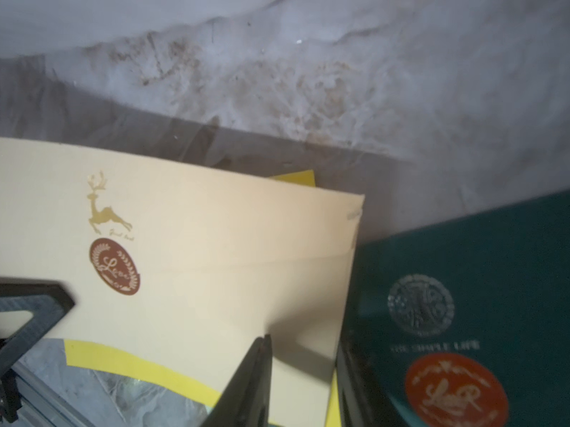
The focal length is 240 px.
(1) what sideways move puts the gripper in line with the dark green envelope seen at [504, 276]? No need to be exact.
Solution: For the dark green envelope seen at [504, 276]: 6 cm right.
